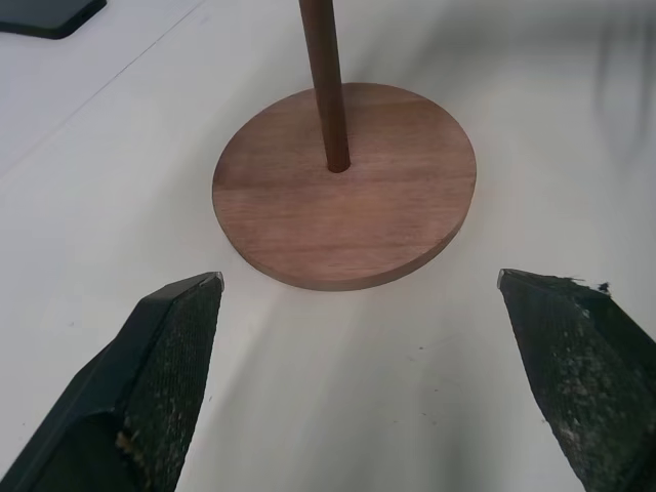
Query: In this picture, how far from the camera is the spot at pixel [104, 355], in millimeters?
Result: 64 millimeters from the camera.
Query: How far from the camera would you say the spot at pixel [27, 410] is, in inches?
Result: Looks like 6.8 inches.
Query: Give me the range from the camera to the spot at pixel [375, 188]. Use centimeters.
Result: Around 20.3 centimeters.
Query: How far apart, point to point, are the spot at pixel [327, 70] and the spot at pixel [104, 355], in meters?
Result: ~0.139 meters
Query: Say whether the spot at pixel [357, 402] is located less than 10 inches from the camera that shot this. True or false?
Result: True
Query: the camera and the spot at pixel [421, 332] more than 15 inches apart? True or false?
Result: False
